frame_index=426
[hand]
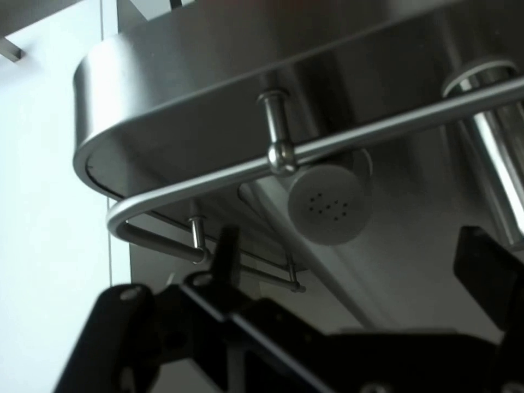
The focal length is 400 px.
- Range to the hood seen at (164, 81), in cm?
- Approx. 17.5 centimeters.
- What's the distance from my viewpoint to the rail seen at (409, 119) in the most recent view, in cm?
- Approx. 15.2 centimeters.
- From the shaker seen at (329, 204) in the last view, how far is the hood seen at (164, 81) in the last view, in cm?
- Approx. 8.9 centimeters.
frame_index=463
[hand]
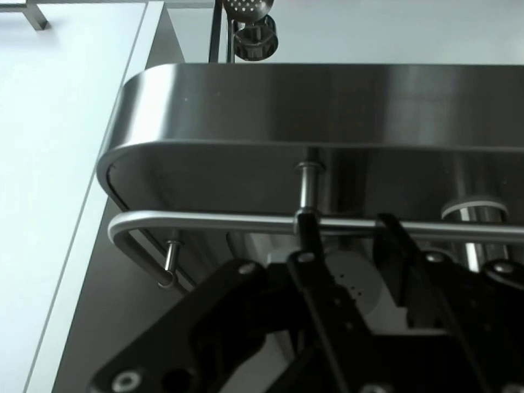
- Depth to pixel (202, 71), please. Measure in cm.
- Approx. 20.2 centimeters.
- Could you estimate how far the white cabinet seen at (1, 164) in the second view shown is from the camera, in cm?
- Approx. 39.5 centimeters.
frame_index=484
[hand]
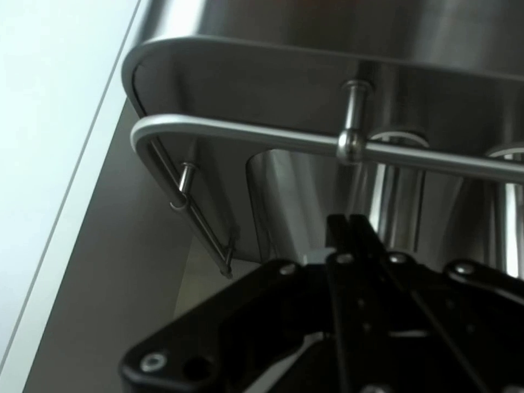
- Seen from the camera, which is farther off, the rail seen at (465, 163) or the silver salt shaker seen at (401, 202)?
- The silver salt shaker.
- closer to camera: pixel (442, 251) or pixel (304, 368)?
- Pixel (304, 368).
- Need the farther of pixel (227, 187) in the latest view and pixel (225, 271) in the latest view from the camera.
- Pixel (225, 271) in the latest view.
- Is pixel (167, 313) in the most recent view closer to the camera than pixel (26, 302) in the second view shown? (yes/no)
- No.
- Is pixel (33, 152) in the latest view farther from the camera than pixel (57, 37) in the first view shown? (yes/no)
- No.
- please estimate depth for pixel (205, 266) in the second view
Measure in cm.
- Approx. 37.4 centimeters.
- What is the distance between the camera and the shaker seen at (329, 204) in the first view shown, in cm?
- Approx. 17.0 centimeters.
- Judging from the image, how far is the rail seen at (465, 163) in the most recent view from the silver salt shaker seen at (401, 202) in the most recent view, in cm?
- Approx. 3.8 centimeters.
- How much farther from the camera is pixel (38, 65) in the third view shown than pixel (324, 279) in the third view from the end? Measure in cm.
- 10.2 centimeters.
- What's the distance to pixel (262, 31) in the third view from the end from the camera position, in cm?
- Approx. 16.3 centimeters.
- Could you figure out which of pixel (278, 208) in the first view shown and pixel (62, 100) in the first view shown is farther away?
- Pixel (62, 100) in the first view shown.
